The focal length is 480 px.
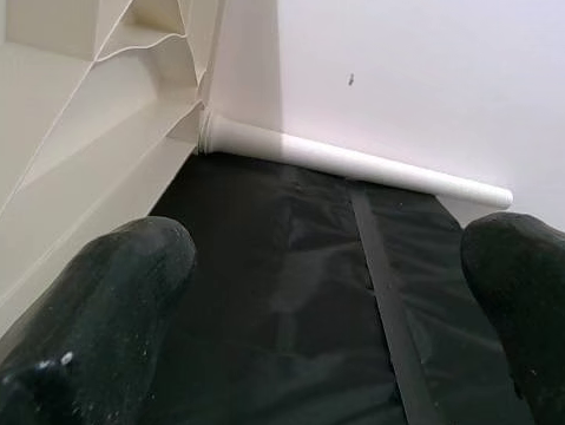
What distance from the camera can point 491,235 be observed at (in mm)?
90

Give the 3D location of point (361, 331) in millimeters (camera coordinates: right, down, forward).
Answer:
(52, 77, 317)

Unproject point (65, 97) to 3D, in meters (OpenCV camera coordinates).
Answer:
(-0.077, -0.041, 0.168)

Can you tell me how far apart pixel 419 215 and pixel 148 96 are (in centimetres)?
29.2

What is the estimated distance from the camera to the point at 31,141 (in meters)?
0.157

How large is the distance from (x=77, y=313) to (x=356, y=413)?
0.222 meters

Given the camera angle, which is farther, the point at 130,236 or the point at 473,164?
the point at 473,164

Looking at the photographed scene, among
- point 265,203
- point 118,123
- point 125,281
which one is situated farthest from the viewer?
point 265,203

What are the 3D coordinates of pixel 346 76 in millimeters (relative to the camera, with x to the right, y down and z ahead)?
(70, -149, 516)

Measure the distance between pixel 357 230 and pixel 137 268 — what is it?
37.5 centimetres

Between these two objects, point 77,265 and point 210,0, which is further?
point 210,0

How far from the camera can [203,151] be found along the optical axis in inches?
20.62

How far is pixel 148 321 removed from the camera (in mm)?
79

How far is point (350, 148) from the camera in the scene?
539 millimetres

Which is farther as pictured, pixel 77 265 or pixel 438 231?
pixel 438 231

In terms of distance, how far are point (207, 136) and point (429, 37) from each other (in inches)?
10.18

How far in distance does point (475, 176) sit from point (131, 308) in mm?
519

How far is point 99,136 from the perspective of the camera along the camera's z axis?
312 millimetres

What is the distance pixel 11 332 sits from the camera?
6.2 cm

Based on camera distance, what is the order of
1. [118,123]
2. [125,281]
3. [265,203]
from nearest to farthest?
[125,281] < [118,123] < [265,203]

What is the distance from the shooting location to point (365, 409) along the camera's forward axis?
25.9 cm

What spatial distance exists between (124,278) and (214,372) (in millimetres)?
205

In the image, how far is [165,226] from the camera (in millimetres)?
91
